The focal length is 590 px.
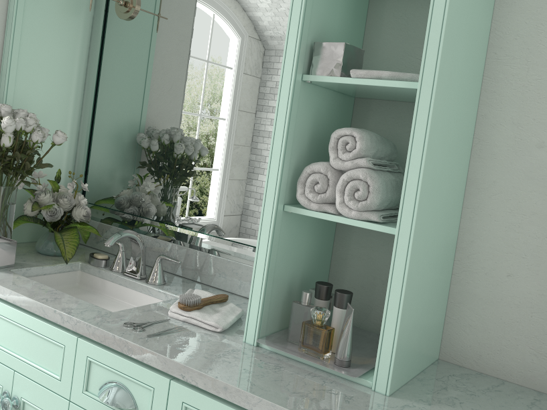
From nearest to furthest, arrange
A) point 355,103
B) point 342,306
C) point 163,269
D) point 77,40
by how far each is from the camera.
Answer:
point 342,306 < point 355,103 < point 163,269 < point 77,40

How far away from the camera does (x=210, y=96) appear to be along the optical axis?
254 centimetres

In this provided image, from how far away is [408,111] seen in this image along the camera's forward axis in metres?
2.07

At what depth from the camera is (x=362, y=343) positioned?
2.02 meters

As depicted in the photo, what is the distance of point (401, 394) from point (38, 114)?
206 centimetres

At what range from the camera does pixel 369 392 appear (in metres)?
1.67

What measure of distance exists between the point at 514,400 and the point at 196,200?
57.1 inches

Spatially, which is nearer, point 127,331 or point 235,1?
point 127,331

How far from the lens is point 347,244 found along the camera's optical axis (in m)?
2.21

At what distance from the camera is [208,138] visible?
255cm

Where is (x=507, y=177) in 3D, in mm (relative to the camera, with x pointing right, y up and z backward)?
(748, 87, -1893)

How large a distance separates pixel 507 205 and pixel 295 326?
3.30 m

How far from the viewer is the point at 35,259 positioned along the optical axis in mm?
2571

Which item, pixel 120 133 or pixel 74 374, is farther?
pixel 120 133

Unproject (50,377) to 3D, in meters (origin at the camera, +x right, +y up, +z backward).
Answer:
(-0.74, -0.57, -2.01)

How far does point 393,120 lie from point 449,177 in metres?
0.38

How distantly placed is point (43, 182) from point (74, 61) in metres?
0.61

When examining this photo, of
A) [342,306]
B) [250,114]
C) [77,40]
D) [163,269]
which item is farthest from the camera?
[77,40]

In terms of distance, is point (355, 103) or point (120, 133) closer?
point (355, 103)

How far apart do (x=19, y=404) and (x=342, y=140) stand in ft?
4.71

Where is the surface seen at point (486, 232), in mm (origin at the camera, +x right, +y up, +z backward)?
(690, -89, -1934)

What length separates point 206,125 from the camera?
2.56 meters

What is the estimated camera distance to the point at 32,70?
8.88ft
